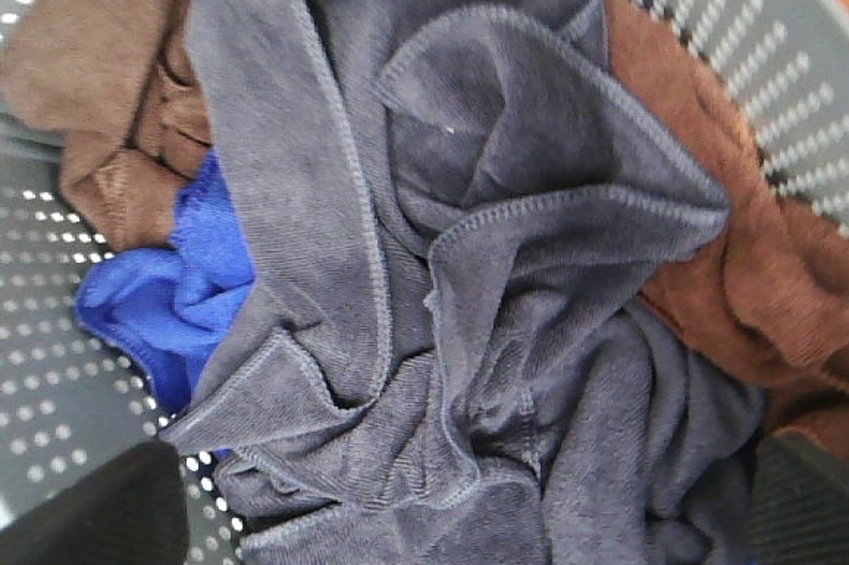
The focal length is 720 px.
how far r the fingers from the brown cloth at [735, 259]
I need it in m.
0.162
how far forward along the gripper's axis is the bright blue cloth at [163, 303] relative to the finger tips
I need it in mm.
175
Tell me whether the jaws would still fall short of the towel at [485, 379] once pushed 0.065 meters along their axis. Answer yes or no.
Yes.
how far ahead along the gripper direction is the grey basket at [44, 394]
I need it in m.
0.126
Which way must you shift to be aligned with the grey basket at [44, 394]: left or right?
left
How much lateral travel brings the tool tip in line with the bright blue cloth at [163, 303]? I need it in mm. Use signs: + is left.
120
